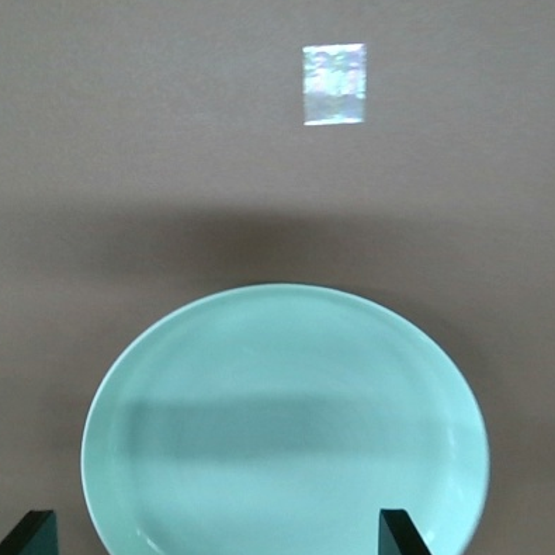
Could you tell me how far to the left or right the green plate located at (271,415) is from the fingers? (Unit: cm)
Should be 1.9 cm to the right.
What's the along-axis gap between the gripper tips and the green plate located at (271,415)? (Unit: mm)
94 mm ahead.
